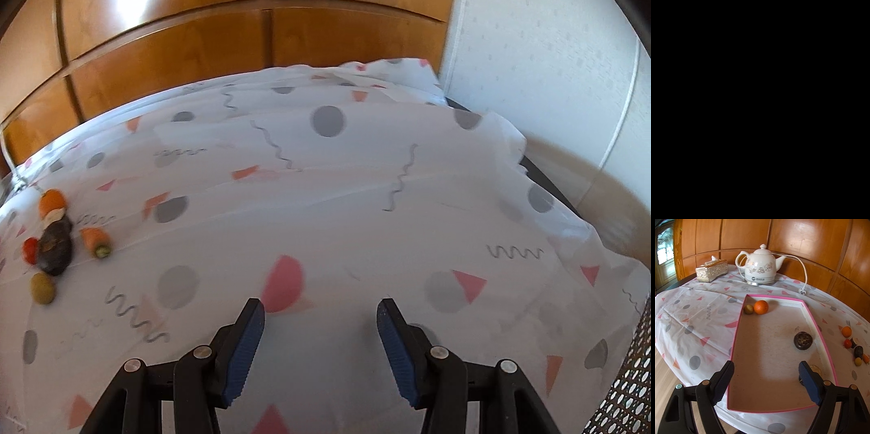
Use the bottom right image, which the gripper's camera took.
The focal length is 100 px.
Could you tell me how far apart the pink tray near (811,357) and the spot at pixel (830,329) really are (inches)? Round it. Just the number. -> 6
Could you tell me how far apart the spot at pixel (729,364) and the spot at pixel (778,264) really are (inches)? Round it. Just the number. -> 18
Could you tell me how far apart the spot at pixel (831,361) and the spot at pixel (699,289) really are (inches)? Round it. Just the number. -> 21
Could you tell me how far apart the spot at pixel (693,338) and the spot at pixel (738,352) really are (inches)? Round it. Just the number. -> 5
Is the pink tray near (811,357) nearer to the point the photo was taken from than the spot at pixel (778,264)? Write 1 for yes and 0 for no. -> 1
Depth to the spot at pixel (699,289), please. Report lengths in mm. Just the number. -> 388
